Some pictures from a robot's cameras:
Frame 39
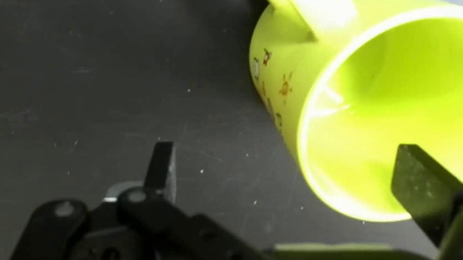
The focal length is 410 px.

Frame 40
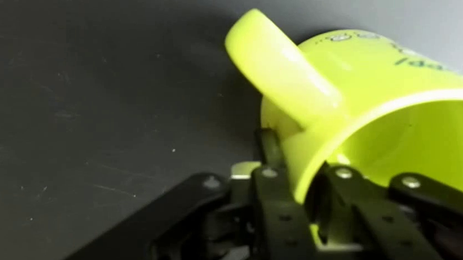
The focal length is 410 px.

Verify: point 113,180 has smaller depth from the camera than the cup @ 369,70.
Nope
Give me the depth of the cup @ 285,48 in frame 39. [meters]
0.168
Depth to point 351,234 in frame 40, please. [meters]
0.108
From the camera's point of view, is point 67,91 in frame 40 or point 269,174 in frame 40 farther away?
point 67,91 in frame 40
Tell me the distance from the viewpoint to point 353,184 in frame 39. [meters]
0.180
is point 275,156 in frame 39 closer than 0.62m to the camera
Yep
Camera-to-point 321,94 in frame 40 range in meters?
0.136
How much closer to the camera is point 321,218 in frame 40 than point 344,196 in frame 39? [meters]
0.032
